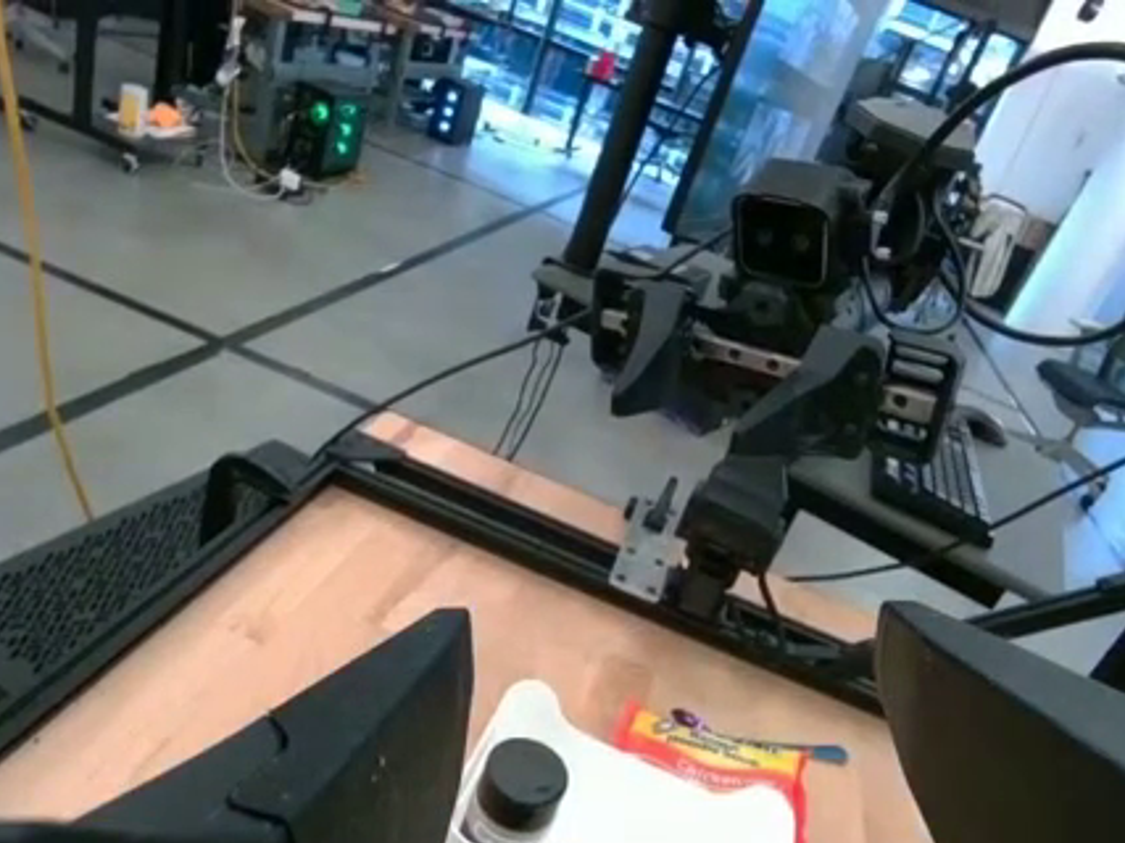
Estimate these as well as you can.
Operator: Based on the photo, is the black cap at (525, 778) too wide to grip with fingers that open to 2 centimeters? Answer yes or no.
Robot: yes
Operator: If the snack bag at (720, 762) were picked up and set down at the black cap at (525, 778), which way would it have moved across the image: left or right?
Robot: left
